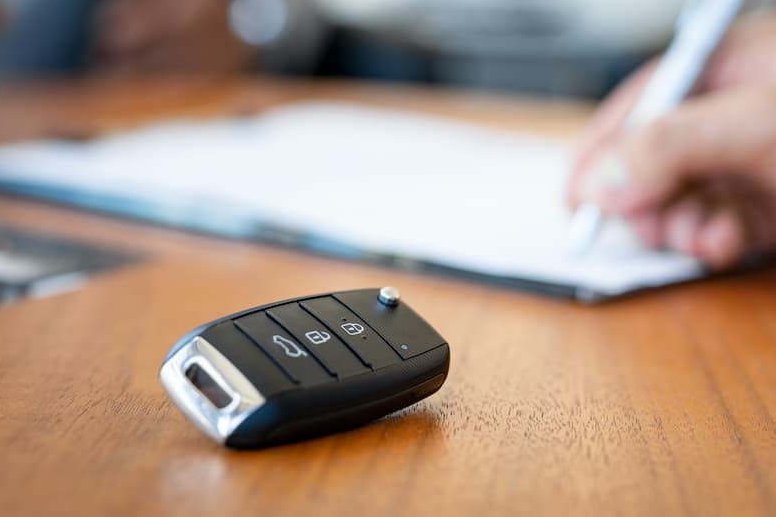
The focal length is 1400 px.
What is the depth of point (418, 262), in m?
0.484
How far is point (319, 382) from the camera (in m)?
0.322
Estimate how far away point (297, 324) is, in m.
0.342
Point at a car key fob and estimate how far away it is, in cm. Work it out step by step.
Pixel: (305, 366)
Edge pixels: (165, 388), (447, 344)
Span in the image = √((447 - 165)² + (388 - 344)²) = 285 px
True span ≈ 6.7 cm
Distance from the camera = focal length · true span / span in the image = 1400 · 6.7 / 285 = 32.9 cm
